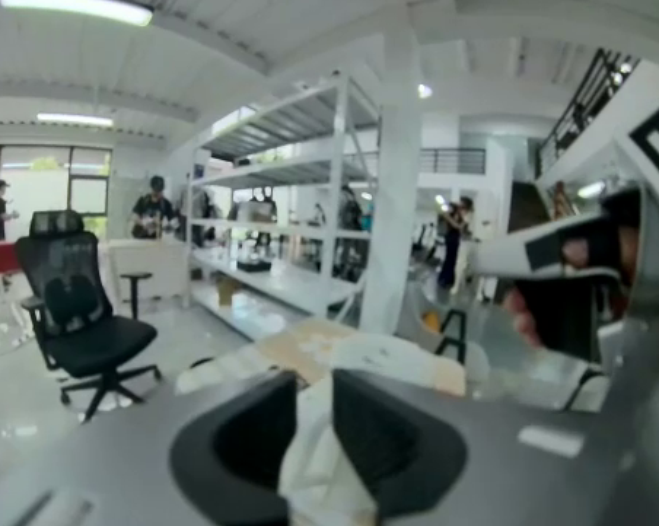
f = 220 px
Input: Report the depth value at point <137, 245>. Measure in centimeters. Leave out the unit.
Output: 168.4
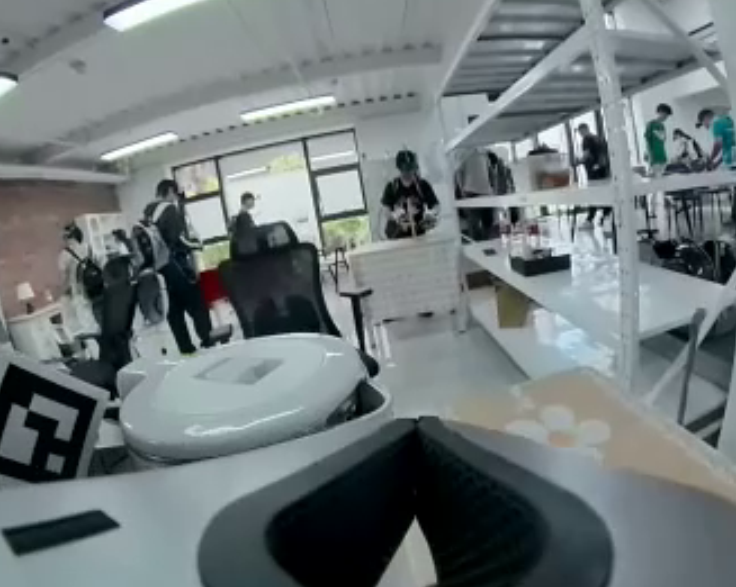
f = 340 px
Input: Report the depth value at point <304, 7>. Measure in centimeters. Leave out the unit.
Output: 230.1
